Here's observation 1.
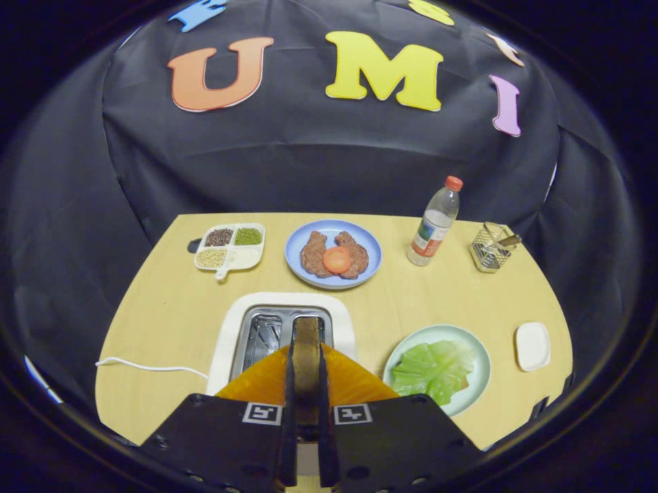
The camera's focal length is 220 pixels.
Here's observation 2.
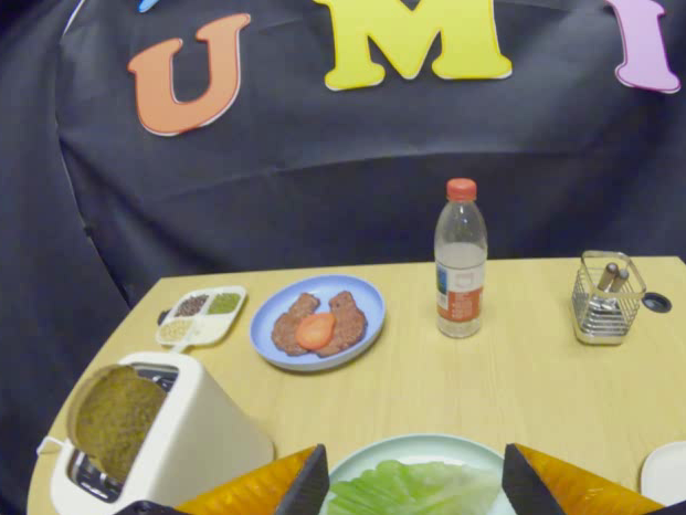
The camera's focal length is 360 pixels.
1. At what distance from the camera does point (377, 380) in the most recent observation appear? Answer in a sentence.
From the lens, point (377, 380) in the most recent observation is about 40.9 centimeters away.
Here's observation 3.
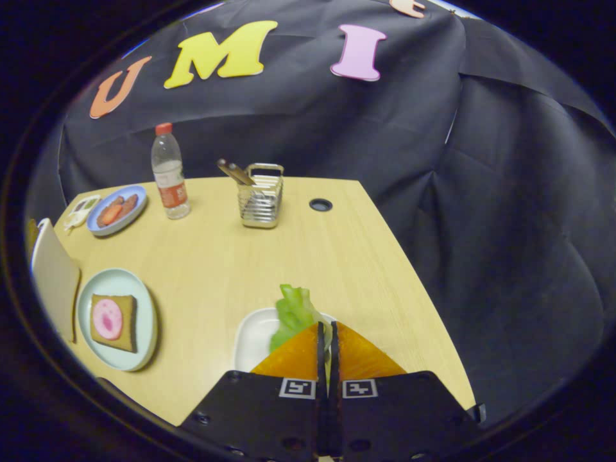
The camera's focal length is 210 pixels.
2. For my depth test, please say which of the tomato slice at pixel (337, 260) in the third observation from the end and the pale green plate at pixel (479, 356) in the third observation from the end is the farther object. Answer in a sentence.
Of the two, the tomato slice at pixel (337, 260) in the third observation from the end and the pale green plate at pixel (479, 356) in the third observation from the end, the farther is the tomato slice.
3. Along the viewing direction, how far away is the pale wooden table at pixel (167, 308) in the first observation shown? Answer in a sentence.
The pale wooden table at pixel (167, 308) in the first observation shown has a depth from the camera of 33.4 centimeters.
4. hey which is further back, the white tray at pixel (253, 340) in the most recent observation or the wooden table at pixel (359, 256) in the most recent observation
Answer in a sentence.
Of the pair the white tray at pixel (253, 340) in the most recent observation and the wooden table at pixel (359, 256) in the most recent observation, the one farther out is the wooden table.
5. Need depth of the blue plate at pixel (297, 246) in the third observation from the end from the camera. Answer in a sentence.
From the lens, the blue plate at pixel (297, 246) in the third observation from the end is about 48.0 centimeters away.
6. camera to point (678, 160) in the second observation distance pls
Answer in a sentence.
From the lens, point (678, 160) in the second observation is about 49.7 centimeters away.
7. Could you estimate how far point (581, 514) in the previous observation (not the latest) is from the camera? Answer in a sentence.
From the lens, point (581, 514) in the previous observation (not the latest) is about 5.6 centimeters away.
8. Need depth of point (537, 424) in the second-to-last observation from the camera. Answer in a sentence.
From the lens, point (537, 424) in the second-to-last observation is about 28.9 centimeters away.
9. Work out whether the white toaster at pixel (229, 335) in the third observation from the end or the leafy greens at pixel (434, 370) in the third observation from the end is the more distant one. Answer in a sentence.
From the camera's viewpoint, the farther of the white toaster at pixel (229, 335) in the third observation from the end and the leafy greens at pixel (434, 370) in the third observation from the end is the leafy greens.
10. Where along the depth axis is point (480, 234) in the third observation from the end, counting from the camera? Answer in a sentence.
Judging by eye, point (480, 234) in the third observation from the end is 47.5 centimeters from the camera.
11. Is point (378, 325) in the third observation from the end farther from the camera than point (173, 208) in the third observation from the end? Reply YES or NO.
NO
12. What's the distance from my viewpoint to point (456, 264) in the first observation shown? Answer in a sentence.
The range from the camera to point (456, 264) in the first observation shown is 48.8 centimeters.
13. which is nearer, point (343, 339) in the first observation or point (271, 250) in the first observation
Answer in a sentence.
Weighing point (343, 339) in the first observation against point (271, 250) in the first observation for camera distance, the nearer is point (343, 339) in the first observation.
